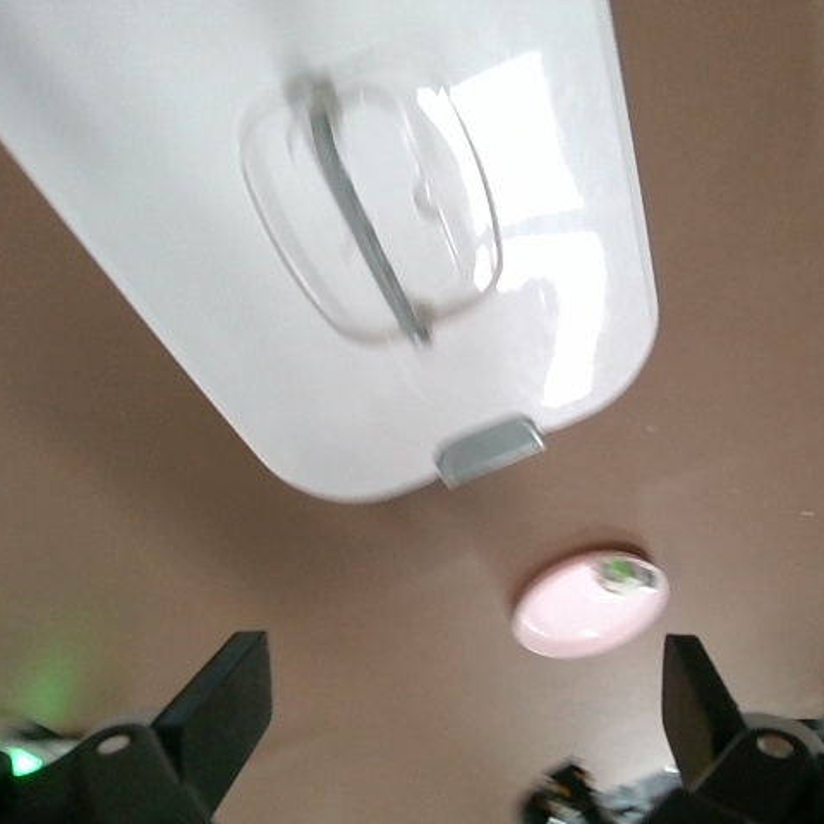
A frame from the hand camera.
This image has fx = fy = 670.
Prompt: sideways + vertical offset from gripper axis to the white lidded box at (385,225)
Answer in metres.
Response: Left by 0.045 metres / up by 0.137 metres.

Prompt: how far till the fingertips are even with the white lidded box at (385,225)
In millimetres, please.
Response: 148 millimetres.

